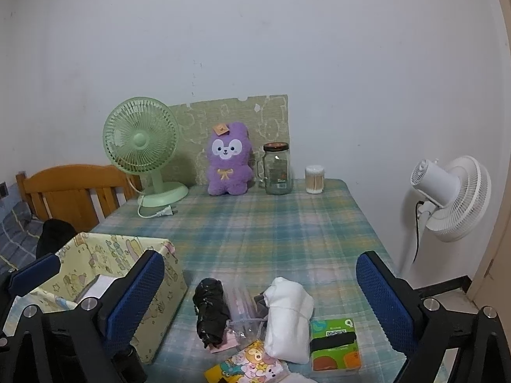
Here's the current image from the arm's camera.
Okay, and how long is the purple plush?
7.4 inches.
To pick up the purple plush, how wide is it across?
4.8 inches.
Depth to the purple plush, please.
27.5 inches.
In terms of depth, which comes first from the camera: the white cloth at 291,305 or the white floor fan?
The white cloth.
